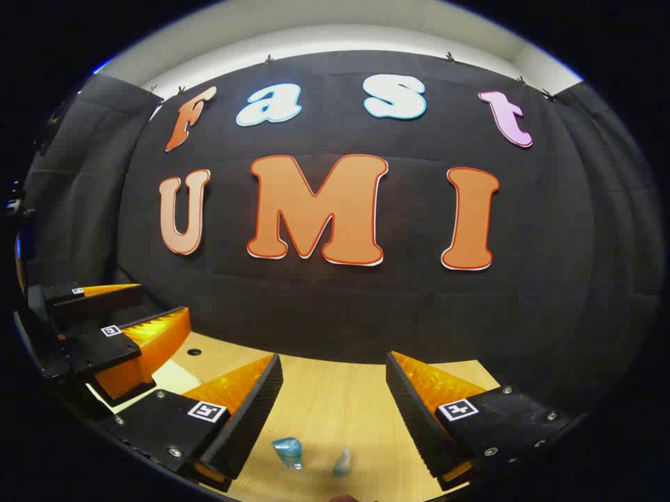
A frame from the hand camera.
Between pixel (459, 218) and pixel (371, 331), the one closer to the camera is pixel (459, 218).
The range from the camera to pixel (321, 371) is 565 millimeters.
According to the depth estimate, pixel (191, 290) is 640 millimeters from the camera.
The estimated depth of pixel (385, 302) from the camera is 546 millimeters.
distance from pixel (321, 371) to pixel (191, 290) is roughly 513 millimeters
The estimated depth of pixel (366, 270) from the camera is 538 millimeters.
